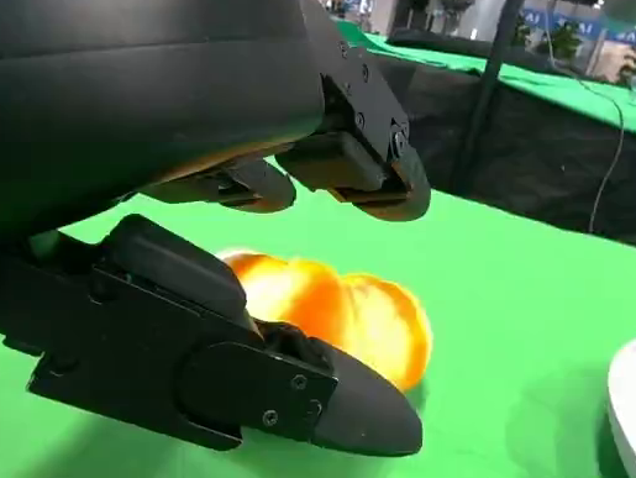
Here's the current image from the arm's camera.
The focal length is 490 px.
Can you tell how far the surface at (15,292) is from the camera?
(1) 3.0 inches (2) 1.1 inches (3) 1.8 inches (4) 5.0 inches
1
Can you tell how far the surface at (588,161) is from the camera?
(1) 72.1 inches (2) 31.6 inches (3) 47.7 inches
2
Can you tell how far the surface at (494,6) is from the camera?
(1) 95.8 inches (2) 21.1 inches (3) 57.8 inches (4) 34.9 inches
3
Can you tell how far the surface at (206,355) is from the camera?
(1) 3.5 inches (2) 1.8 inches
1
Can you tell how far the surface at (405,105) is from the camera?
(1) 52.0 inches (2) 34.4 inches
2
